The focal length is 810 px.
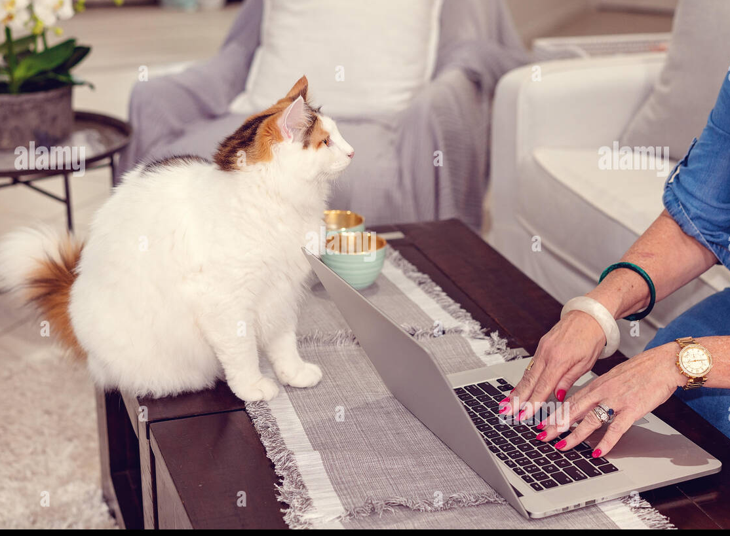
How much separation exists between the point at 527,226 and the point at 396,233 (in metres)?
0.69

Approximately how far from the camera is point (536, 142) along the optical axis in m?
2.15

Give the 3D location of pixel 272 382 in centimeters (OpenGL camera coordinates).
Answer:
(-12, -15, -102)

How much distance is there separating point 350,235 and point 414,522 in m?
0.62

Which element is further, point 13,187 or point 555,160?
point 13,187

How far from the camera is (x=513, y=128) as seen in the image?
2153 mm

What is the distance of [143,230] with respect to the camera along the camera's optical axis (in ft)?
3.23

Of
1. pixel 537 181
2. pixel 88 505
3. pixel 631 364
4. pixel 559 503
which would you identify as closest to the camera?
pixel 559 503

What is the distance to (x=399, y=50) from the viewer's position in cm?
245

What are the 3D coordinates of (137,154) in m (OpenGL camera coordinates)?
(-0.66, 0.33, -2.32)

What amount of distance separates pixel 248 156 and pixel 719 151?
2.25 feet

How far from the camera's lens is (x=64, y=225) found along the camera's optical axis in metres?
2.82

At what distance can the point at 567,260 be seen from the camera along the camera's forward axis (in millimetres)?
1936

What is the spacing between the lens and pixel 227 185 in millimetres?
998

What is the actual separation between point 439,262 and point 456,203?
0.88 m

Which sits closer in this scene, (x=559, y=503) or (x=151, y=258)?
(x=559, y=503)

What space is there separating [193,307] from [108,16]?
6443mm

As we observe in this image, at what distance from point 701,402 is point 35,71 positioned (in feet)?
5.54

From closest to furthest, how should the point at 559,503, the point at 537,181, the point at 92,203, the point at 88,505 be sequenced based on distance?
the point at 559,503
the point at 88,505
the point at 537,181
the point at 92,203

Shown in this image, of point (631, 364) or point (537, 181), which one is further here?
point (537, 181)

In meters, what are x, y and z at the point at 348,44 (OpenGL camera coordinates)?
(-0.05, 0.67, -2.43)

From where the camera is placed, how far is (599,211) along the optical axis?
1.79 meters

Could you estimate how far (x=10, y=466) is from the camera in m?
1.62
